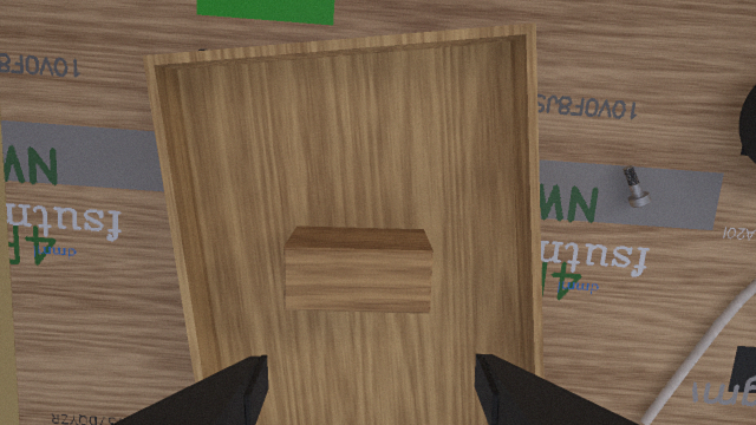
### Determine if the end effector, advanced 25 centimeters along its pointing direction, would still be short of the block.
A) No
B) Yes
A)

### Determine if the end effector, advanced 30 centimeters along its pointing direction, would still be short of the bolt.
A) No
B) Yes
A)

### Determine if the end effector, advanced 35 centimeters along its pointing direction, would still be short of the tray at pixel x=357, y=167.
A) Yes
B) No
B)

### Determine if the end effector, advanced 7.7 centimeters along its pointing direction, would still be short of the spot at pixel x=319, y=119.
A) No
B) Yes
B)

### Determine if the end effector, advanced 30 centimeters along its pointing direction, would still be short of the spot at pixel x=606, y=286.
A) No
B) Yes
A)

